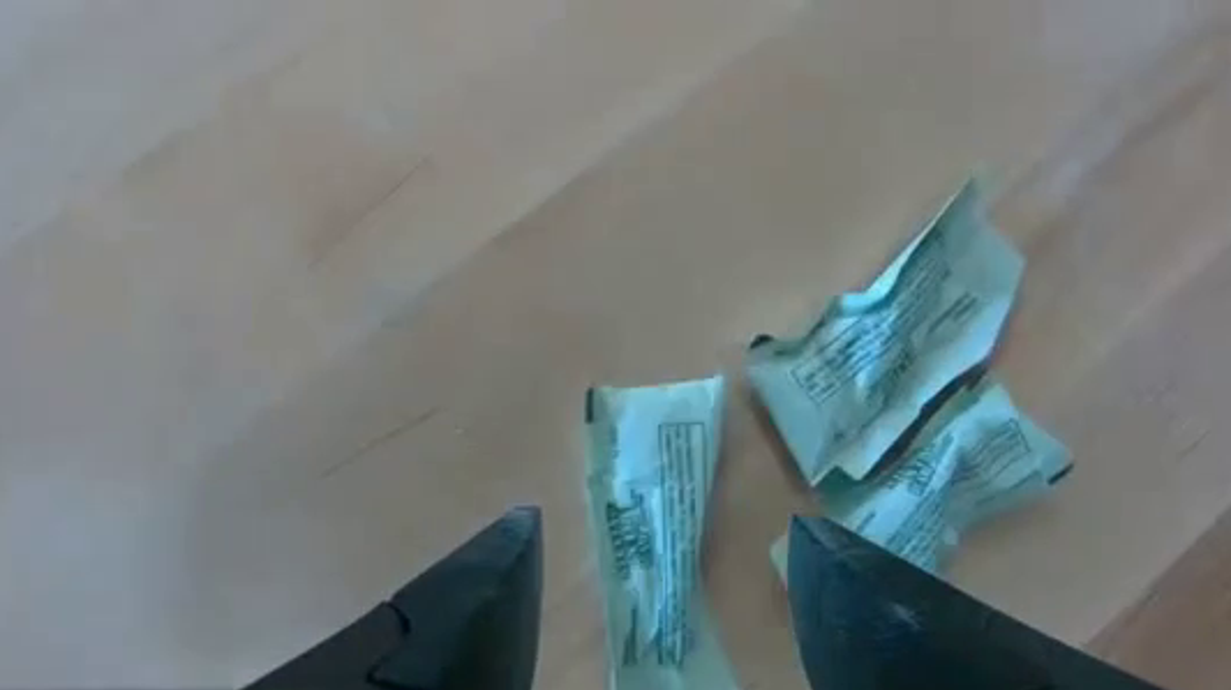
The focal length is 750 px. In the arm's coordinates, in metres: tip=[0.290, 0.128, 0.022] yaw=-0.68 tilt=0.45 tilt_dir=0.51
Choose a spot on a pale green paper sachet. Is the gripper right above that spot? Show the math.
Pale green paper sachet: pixel (652, 423)
Going straight down, the gripper lands at: (649, 542)
Gap right in the image ~ 0.001 m
Gap up in the image ~ 0.020 m
Image right, in the arm's axes = (cos(yaw), sin(yaw)) = (cos(-0.68), sin(-0.68)) = (0.778, -0.629)
Image up, in the arm's axes = (-sin(yaw), cos(yaw)) = (0.629, 0.778)
Move = gap right * image right + gap up * image up = 0.001 * (0.778, -0.629) + 0.020 * (0.629, 0.778) = (0.013, 0.015) m
Target = tip + move = (0.290, 0.128) + (0.013, 0.015) = (0.303, 0.143) m
Length of the move = sqrt(0.013**2 + 0.015**2) = 0.01985 m
Lined up (within 0.02 m)? 0.01985 < 0.02, so yes
